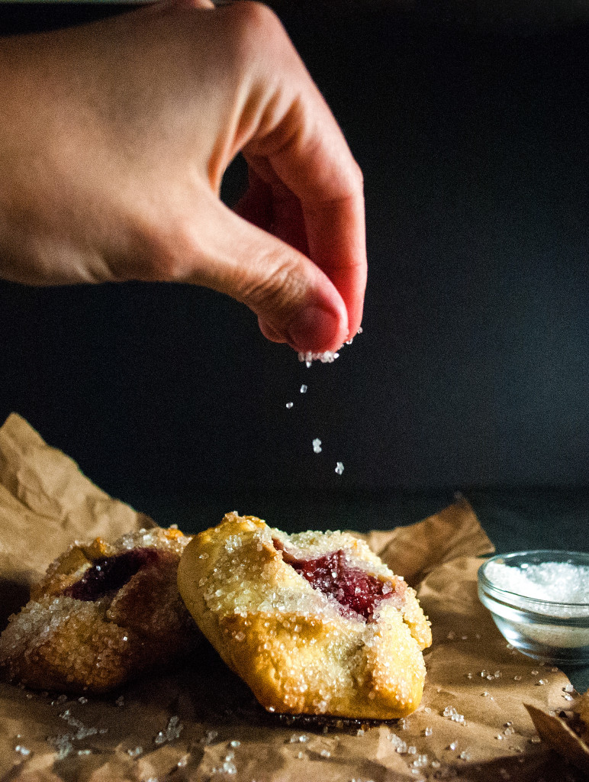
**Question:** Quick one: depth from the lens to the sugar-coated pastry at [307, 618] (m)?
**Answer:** Somewhere near 0.286 m.

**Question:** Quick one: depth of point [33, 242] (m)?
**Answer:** Somewhere near 0.241 m.

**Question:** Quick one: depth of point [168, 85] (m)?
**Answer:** Somewhere near 0.237 m.

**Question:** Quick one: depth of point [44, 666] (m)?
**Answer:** Somewhere near 0.300 m.

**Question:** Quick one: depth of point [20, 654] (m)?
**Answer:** Somewhere near 0.305 m.

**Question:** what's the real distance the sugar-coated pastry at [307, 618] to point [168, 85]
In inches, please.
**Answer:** Estimated: 5.1 in.

